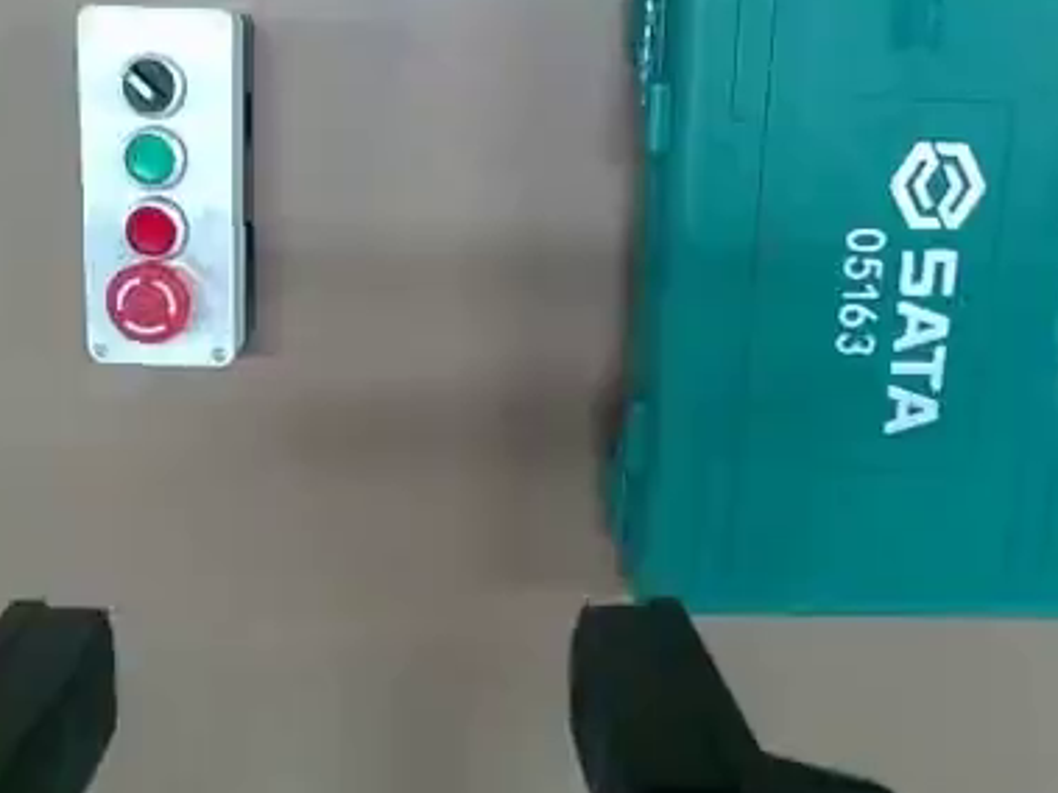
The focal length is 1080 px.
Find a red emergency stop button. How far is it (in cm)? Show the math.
Position in the image: (146, 297)
Edges: (107, 301), (191, 301)
Apparent size = 191 - 107 = 84 px
Actual size ~ 3.8 cm
Depth = focal length * actual size / apparent size = 1080 * 3.8 / 84 = 48.9 cm
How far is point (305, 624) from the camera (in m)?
0.625
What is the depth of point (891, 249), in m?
0.499
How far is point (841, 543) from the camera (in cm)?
52.9
